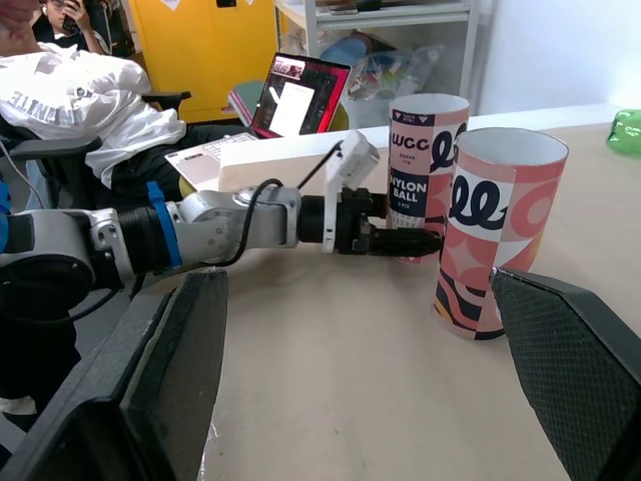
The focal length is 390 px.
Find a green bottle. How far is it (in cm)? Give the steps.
Pixel: (624, 139)
Edge pixels: (623, 110), (623, 152)
Span in the image = 152 - 110 = 42 px
True span: about 6.4 cm
Depth = focal length * true span / span in the image = 390 * 6.4 / 42 = 59.4 cm
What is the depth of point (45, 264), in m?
0.290
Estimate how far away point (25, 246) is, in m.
0.288
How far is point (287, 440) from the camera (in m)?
0.250
